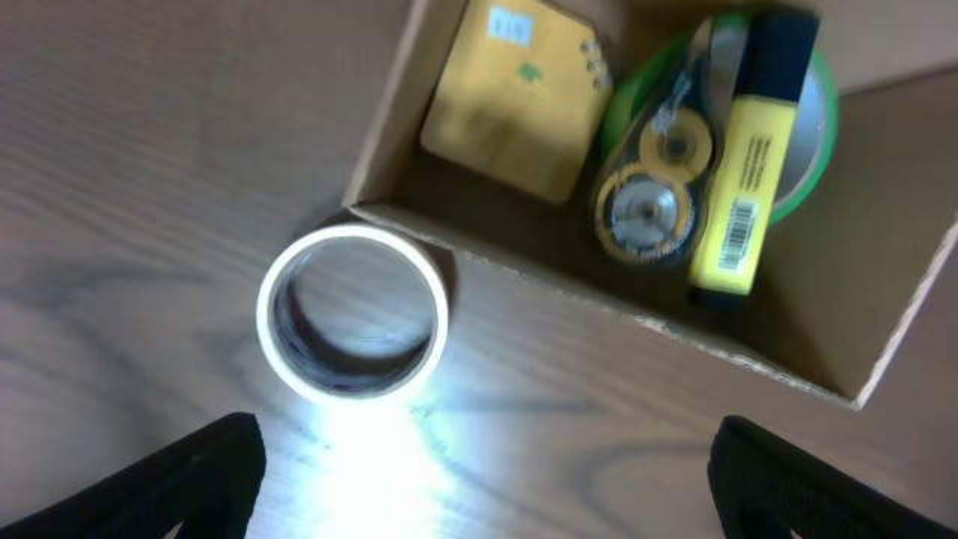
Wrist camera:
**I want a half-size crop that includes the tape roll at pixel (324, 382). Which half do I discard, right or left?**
right

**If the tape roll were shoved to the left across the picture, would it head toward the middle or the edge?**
the edge

